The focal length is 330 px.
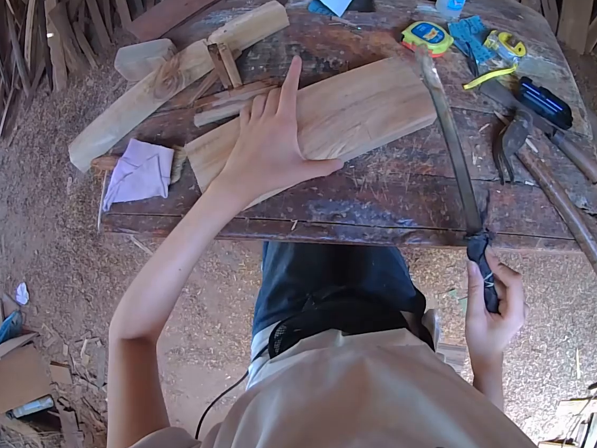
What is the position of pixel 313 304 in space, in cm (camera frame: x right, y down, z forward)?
(2.4, 12.5, 49.8)

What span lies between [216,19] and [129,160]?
11.51 inches

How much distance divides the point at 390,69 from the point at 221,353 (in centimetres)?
118.0

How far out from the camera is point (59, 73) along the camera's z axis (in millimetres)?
1467

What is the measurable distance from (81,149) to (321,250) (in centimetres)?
48.8

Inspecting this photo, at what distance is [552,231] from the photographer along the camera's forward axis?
0.365 meters

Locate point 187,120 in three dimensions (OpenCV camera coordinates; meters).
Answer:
(-0.158, -0.149, 0.430)

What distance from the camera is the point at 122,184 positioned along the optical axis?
39.2 cm

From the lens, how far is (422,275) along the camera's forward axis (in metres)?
1.212

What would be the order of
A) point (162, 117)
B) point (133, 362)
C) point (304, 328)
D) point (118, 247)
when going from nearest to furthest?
point (133, 362) < point (162, 117) < point (304, 328) < point (118, 247)

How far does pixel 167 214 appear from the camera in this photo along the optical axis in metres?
0.401

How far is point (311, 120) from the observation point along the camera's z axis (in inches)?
14.97

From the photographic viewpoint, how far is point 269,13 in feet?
1.341

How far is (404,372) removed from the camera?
0.299 m

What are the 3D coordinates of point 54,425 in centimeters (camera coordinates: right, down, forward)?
(-128.1, 100.3, 107.0)

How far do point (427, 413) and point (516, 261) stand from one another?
127.0cm

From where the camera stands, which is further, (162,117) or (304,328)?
(304,328)

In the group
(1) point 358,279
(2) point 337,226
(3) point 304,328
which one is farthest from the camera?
(1) point 358,279

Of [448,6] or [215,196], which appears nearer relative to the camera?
[215,196]

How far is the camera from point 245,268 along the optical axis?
1.290 m

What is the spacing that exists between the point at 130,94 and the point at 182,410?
1.246 metres

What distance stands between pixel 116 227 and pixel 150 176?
0.306ft

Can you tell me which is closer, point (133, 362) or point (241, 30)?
point (133, 362)
